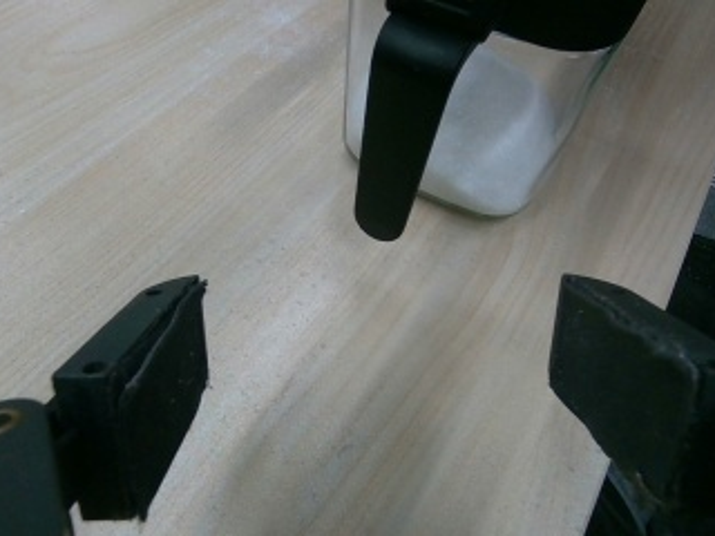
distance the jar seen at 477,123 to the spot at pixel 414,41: 5 cm
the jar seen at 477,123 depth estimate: 14 cm
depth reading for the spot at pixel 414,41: 10 cm
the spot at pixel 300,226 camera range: 17 cm
